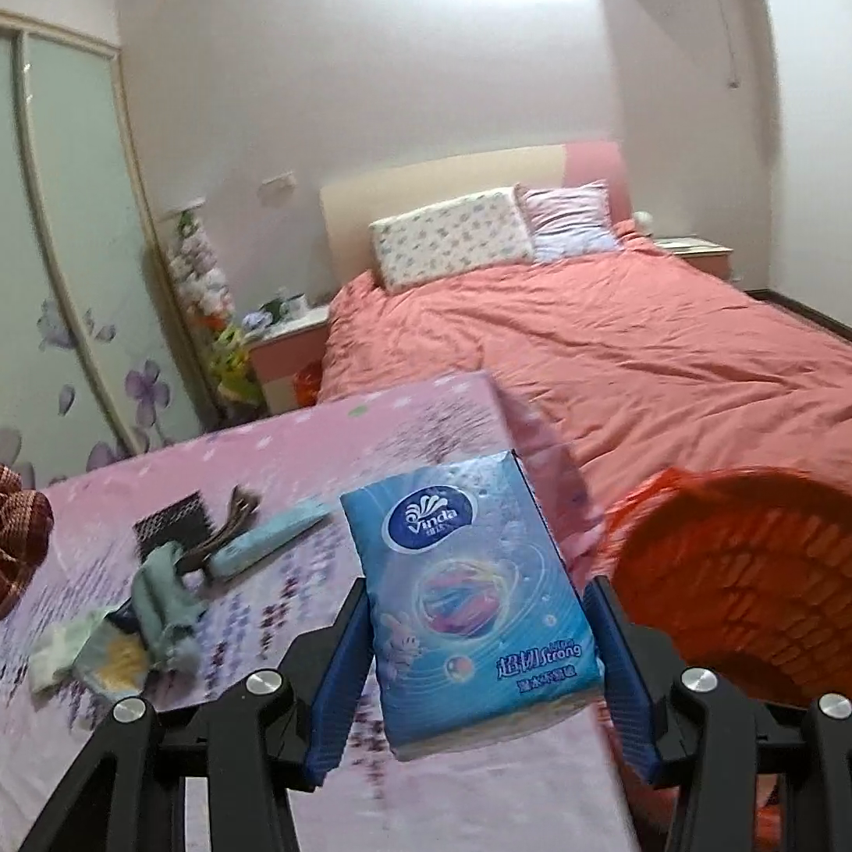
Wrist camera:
**Turn the picture upside down. Is the black patterned card at (174, 520) now to the right or left of the blue Vinda tissue pack?**
right

**Between the blue Vinda tissue pack and the black patterned card at (174, 520), which would max() with key set to pixel x return, the blue Vinda tissue pack or the black patterned card at (174, 520)?**
the blue Vinda tissue pack

**Were the two exactly the same model, which would appear tinier in this gripper's view, the blue Vinda tissue pack or the black patterned card at (174, 520)?**
the black patterned card

**Scanning sideways across the image, starting from which edge, right or left, would the teal cloth at (162, 601) turn up later?**
right

**If a cord tied at the lens exactly reached the black patterned card at (174, 520), would it be too short for the blue Vinda tissue pack?**
no

